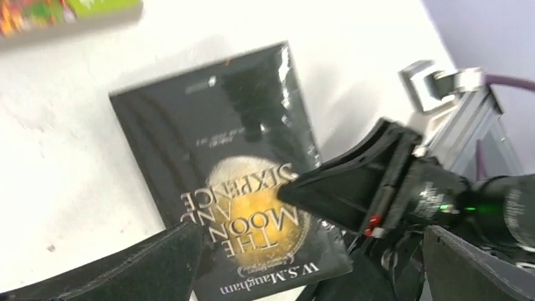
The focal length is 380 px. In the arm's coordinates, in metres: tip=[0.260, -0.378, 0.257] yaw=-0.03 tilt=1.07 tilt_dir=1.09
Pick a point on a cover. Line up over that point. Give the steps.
Cover: at (216, 126)
Going straight down, the gripper lands at: (152, 211)
Error right in the picture ≈ 0.032 m
Error up in the picture ≈ 0.072 m
Picture right, in the arm's axes = (cos(yaw), sin(yaw)) = (cos(-0.03), sin(-0.03)) = (1.000, -0.030)
Picture up, in the arm's axes = (-sin(yaw), cos(yaw)) = (0.030, 1.000)
Move = error right * picture right + error up * picture up = 0.032 * (1.000, -0.030) + 0.072 * (0.030, 1.000) = (0.034, 0.071) m
Goal = tip + move = (0.260, -0.378) + (0.034, 0.071) = (0.294, -0.307) m
Distance to move = sqrt(0.034^2 + 0.071^2) = 0.079 m
Lined up to begin with (within 0.02 m)? 0.079 >= 0.02, so no
